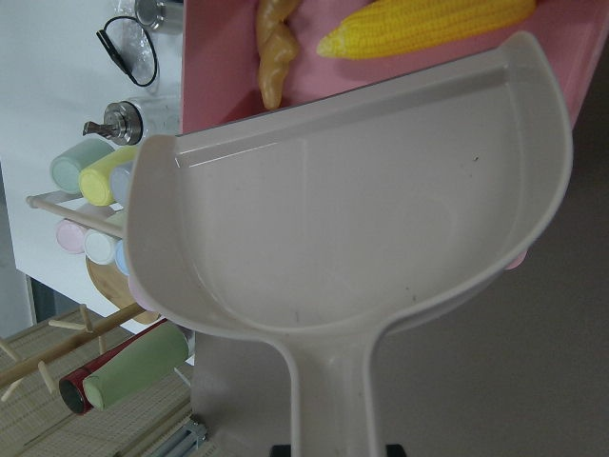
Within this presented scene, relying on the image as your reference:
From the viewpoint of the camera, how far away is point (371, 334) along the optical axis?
149 millimetres

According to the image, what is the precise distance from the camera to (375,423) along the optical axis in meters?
0.135

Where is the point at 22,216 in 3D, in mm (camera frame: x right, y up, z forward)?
(-640, 33, 1000)

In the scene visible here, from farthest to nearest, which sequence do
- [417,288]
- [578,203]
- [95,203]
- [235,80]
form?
[95,203], [235,80], [578,203], [417,288]

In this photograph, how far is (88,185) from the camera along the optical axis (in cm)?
59.1

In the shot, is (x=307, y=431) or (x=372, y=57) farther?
(x=372, y=57)

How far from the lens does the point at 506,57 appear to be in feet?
0.771

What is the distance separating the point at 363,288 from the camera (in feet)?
0.712

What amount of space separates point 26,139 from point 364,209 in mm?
923

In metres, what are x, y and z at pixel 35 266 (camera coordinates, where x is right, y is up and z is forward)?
(-0.630, -0.082, 1.033)

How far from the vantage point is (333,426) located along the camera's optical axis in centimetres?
14.3

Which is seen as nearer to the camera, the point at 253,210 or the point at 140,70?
the point at 253,210

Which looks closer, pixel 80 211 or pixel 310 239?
pixel 310 239

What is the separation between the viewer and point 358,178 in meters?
0.242

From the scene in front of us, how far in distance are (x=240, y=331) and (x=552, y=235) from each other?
1.061 ft

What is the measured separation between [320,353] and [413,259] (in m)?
0.084

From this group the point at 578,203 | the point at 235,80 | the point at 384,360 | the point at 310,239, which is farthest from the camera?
the point at 384,360

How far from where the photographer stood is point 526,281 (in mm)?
404

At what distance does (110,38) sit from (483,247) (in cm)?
71.3

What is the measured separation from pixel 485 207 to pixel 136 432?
1.228 metres

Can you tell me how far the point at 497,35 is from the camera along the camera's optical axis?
1.194ft

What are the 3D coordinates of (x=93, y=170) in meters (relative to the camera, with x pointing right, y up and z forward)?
(-0.278, 0.079, 0.583)

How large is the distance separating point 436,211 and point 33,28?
34.63 inches
